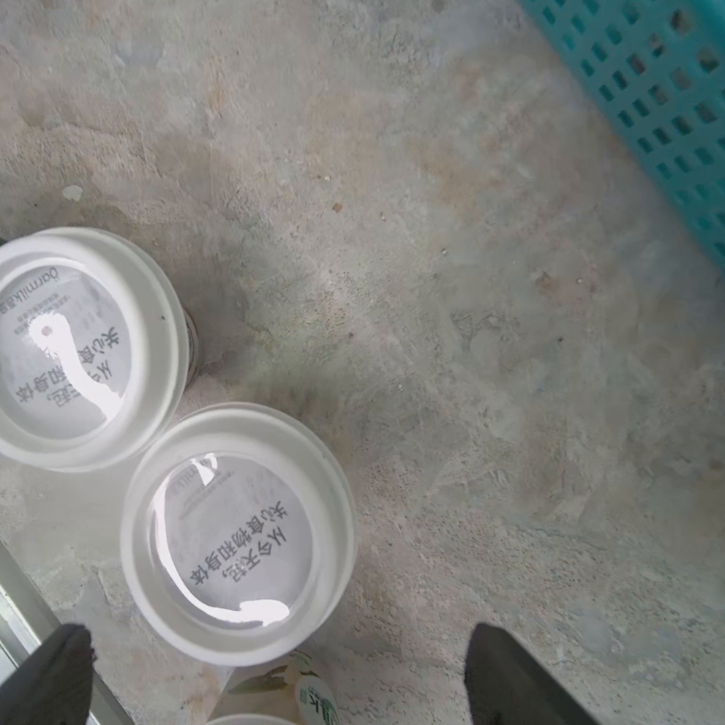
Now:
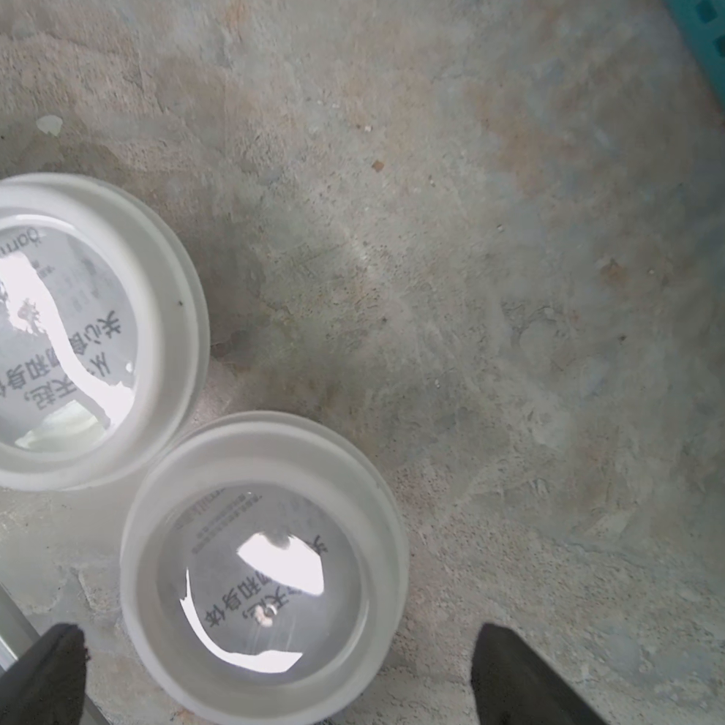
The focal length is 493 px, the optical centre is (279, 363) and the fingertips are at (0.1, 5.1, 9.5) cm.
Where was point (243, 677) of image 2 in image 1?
[222, 624]
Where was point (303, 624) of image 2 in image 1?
[271, 580]
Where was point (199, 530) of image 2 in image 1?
[184, 500]
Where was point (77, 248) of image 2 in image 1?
[86, 281]
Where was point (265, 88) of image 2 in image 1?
[242, 152]
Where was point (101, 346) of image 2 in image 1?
[104, 355]
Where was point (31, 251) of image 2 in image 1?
[52, 285]
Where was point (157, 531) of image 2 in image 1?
[149, 501]
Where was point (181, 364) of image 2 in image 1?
[164, 364]
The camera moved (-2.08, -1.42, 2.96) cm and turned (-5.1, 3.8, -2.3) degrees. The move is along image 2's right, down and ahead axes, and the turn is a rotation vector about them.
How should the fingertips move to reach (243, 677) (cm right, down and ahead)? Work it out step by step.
Match in image 1: (222, 624)
Lens distortion: small
Without the rotation = (222, 624) rotated by (5.1, -3.8, 2.3) degrees = (182, 570)
Disparity in y = 570 - 677 = -107 px
Pixels from centre = 570 - 363 = 207 px
Depth = (focal length * move down - pixels from centre * move ahead) / disparity = (493 * (-1.42) - 207 * 2.96) / (-107) = (-700.06 - 612.72) / (-107) = -1312.78 / (-107) = 12.3 cm
Right of the camera ≈ -0.9 cm
Down from the camera ≈ 7.3 cm
From the fingertips = (right, down, depth) - fingertips = (-0.9, 7.3, 12.3) - (0.1, 5.1, 9.5) = (-1.0, 2.2, 2.8) cm
Would closing now pinch that exact spot? no
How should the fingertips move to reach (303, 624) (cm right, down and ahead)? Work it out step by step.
Match in image 1: (271, 580)
Lens distortion: small
Without the rotation = (271, 580) rotated by (5.1, -3.8, 2.3) degrees = (231, 529)
Disparity in y = 529 - 624 = -95 px
Pixels from centre = 529 - 363 = 166 px
Depth = (focal length * move down - pixels from centre * move ahead) / disparity = (493 * (-1.42) - 166 * 2.96) / (-95) = (-700.06 - 491.36) / (-95) = -1191.42 / (-95) = 12.5 cm
Right of the camera ≈ 0.6 cm
Down from the camera ≈ 6.2 cm
From the fingertips = (right, down, depth) - fingertips = (0.6, 6.2, 12.5) - (0.1, 5.1, 9.5) = (0.5, 1.1, 3.0) cm
Would closing now pinch that exact spot? no
